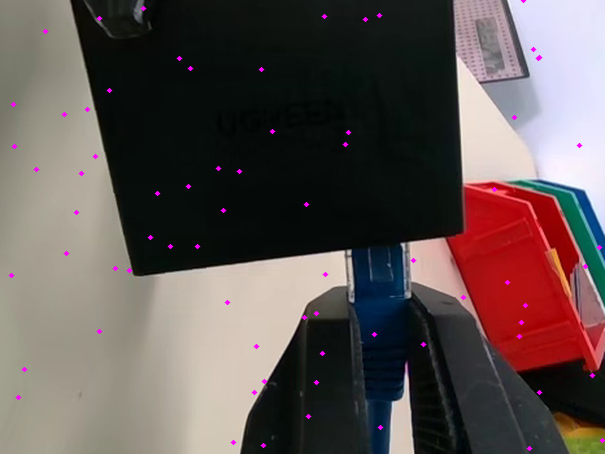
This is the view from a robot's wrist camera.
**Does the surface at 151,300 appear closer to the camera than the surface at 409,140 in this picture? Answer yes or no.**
No.

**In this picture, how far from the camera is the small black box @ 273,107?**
8.3 cm.

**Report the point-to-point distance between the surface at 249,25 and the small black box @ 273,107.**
1.3 cm.

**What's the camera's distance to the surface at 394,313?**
8.7 cm.

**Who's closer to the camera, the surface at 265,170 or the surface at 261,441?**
The surface at 261,441.

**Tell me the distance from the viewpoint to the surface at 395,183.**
8.5 cm.

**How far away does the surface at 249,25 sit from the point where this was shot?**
8.1 cm.

